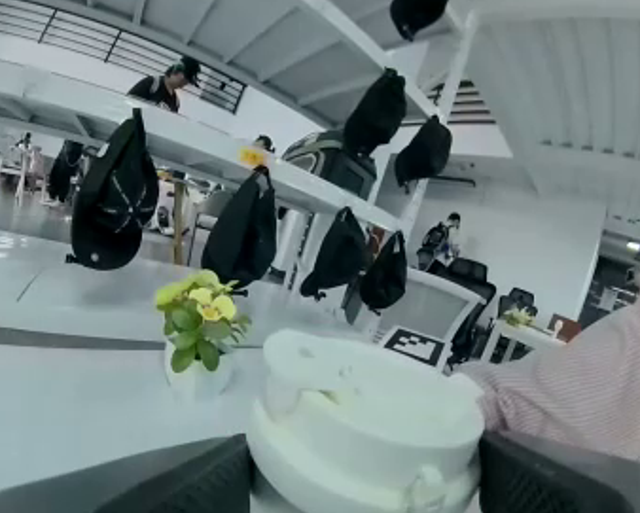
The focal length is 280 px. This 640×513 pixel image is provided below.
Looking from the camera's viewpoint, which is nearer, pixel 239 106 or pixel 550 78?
pixel 550 78

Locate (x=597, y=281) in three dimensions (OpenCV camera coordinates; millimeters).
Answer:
(4786, 263, 3616)

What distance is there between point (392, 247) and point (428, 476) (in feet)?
2.955

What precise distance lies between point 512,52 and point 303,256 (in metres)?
2.433

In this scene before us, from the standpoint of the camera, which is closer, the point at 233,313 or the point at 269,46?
the point at 233,313

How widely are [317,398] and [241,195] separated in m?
0.567

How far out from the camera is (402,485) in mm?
51

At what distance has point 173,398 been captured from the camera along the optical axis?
1.029 ft

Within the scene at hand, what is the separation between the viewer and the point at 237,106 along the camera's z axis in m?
5.573

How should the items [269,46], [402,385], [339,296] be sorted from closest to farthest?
[402,385], [269,46], [339,296]

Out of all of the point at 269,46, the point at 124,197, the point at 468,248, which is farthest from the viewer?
the point at 468,248

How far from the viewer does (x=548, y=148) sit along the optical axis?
2783 mm

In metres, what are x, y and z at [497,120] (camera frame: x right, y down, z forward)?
(1.734, -1.451, 2.489)

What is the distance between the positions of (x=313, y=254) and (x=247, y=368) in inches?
38.34

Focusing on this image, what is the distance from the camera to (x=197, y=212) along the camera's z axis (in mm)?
2881

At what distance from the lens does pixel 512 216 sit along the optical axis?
12.697ft

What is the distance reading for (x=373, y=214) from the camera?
858 millimetres

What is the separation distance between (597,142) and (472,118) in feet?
5.985

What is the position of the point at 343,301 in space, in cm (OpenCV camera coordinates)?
(11.8, 23.0, 143.0)

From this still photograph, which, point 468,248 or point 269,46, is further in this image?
point 468,248

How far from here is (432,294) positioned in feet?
3.486

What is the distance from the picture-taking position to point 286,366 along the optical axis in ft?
0.241

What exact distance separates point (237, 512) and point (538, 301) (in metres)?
4.657
